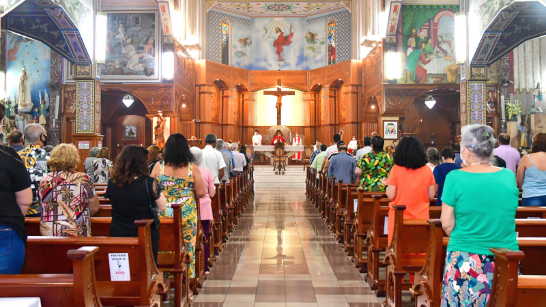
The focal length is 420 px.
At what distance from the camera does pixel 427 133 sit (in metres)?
20.9

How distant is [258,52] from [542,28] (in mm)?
15243

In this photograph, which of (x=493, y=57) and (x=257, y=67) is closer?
(x=493, y=57)

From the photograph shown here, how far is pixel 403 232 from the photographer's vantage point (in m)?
3.80

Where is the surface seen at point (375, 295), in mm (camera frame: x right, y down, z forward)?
(1097, 1520, 4453)

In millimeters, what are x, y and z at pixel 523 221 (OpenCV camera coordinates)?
(2063, 560, 3439)

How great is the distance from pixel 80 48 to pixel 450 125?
1714cm

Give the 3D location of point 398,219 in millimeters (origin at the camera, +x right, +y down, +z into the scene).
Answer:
(1109, 583, 3693)

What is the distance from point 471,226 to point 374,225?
232cm

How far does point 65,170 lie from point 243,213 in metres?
6.87

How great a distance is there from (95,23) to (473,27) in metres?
9.38

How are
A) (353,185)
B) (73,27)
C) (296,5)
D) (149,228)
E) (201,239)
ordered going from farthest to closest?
(296,5) > (73,27) > (353,185) > (201,239) > (149,228)

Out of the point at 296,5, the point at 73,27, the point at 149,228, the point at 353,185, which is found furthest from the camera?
the point at 296,5

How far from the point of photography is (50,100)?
1680 centimetres

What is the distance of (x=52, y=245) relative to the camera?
9.41 feet

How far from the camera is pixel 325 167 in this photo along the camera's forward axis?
30.8ft

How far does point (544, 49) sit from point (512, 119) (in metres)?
2.93

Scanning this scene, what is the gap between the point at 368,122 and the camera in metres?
19.0

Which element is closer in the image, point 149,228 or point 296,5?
point 149,228

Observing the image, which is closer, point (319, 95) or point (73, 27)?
point (73, 27)

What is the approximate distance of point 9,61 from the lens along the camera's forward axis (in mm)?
16641

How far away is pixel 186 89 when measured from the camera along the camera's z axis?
60.8 feet

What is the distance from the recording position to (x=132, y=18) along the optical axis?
16.7 m
